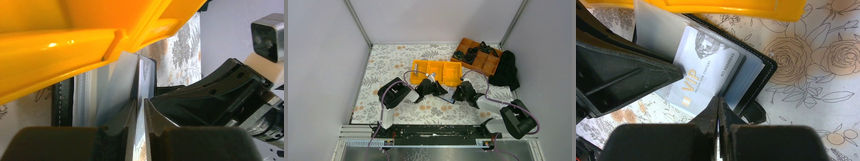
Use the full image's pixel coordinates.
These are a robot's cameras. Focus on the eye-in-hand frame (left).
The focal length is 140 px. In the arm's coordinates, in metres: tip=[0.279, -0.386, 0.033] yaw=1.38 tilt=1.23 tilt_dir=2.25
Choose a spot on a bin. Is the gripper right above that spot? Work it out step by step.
Bin: at (60, 44)
Spot straight below the gripper: (139, 99)
Gap right in the picture ≈ -0.095 m
Gap up in the picture ≈ 0.040 m
Picture right, in the arm's axes = (cos(yaw), sin(yaw)) = (cos(1.38), sin(1.38)) = (0.190, 0.982)
Picture up, in the arm's axes = (-sin(yaw), cos(yaw)) = (-0.982, 0.190)
Move = gap right * picture right + gap up * picture up = -0.095 * (0.190, 0.982) + 0.040 * (-0.982, 0.190) = (-0.057, -0.086) m
Target = tip + move = (0.279, -0.386) + (-0.057, -0.086) = (0.222, -0.472) m
Distance to move = sqrt((-0.057)^2 + (-0.086)^2) = 0.103 m
Lined up (within 0.02 m)? 0.103 >= 0.02, so no
